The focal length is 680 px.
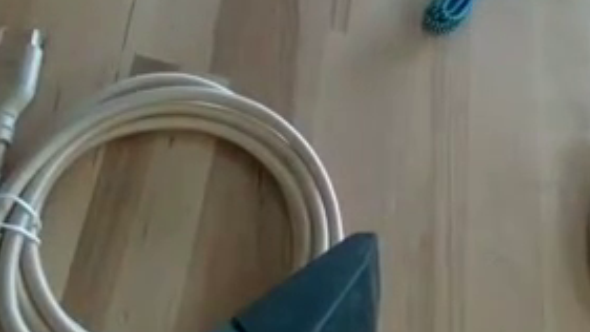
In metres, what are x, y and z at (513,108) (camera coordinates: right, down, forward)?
(0.131, -0.035, 0.392)

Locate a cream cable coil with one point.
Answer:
(169, 246)

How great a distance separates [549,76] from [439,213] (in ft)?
0.434

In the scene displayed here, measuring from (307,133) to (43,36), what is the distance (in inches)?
5.01

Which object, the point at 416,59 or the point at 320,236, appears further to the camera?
the point at 416,59

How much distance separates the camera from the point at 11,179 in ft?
0.956

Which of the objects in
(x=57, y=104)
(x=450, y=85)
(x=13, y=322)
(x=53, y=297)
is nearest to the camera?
(x=13, y=322)

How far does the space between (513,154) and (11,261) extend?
0.250m

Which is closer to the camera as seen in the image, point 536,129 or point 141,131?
point 141,131

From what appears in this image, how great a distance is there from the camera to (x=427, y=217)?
0.348 metres

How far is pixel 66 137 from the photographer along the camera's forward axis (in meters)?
0.304

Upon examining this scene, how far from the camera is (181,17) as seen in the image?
0.362 metres

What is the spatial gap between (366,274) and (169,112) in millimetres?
242

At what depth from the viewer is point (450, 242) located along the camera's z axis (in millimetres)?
344

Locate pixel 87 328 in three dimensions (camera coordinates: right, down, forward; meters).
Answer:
(-0.078, 0.063, 0.292)

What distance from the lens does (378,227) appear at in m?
0.339

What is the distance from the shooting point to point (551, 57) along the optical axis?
1.366ft

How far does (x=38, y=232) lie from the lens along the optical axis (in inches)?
11.53
